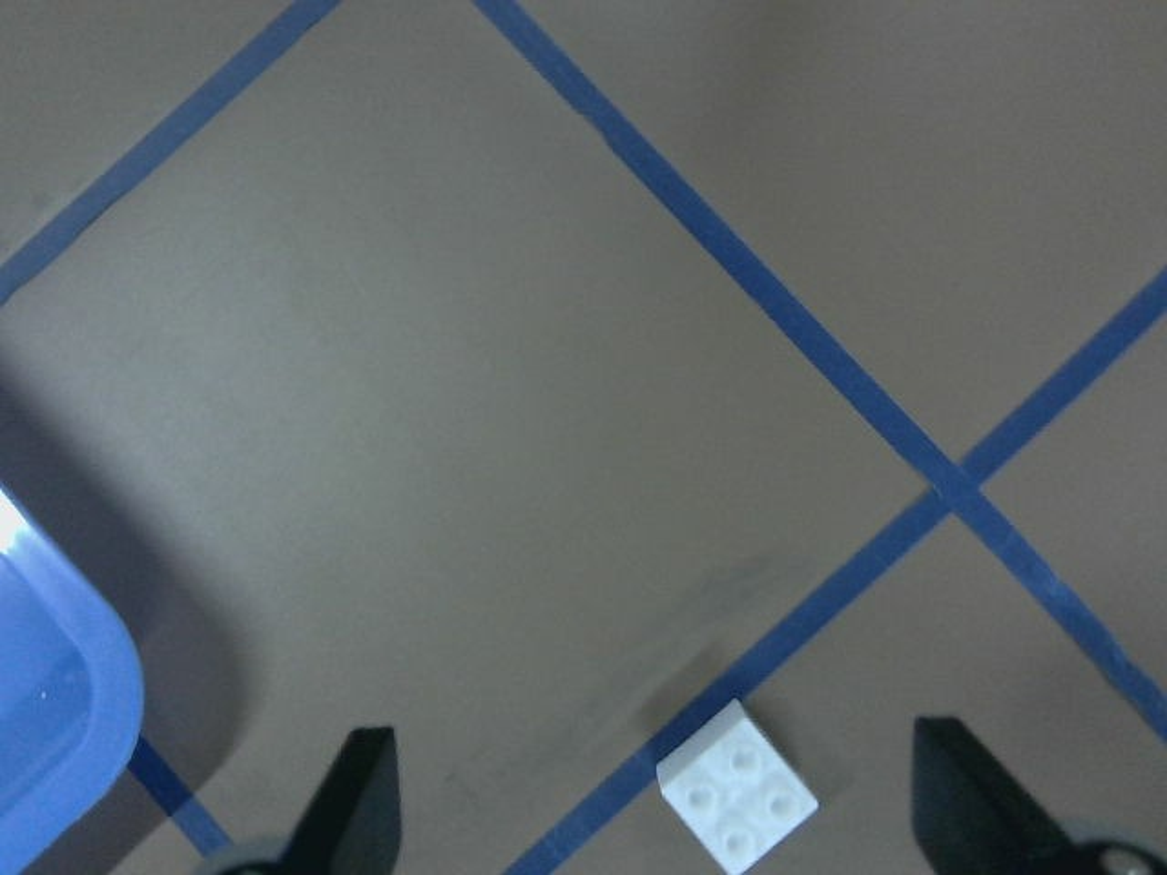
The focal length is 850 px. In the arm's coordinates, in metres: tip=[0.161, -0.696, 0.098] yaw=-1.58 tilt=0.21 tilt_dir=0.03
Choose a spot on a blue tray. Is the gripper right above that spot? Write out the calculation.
Blue tray: pixel (70, 673)
Where the gripper would land: (631, 657)
Gap right in the image ≈ -0.172 m
Gap up in the image ≈ -0.002 m
Image right, in the arm's axes = (cos(yaw), sin(yaw)) = (cos(-1.58), sin(-1.58)) = (-0.009, -1.000)
Image up, in the arm's axes = (-sin(yaw), cos(yaw)) = (1.000, -0.009)
Move = gap right × image right + gap up × image up = -0.172 × (-0.009, -1.000) + (-0.002) × (1.000, -0.009) = (0.000, 0.172) m
Target = tip + move = (0.161, -0.696) + (0.000, 0.172) = (0.161, -0.524) m
Distance to move = √(0.000² + 0.172²) = 0.172 m
Lined up (within 0.02 m)? 0.172 ≥ 0.02, so no
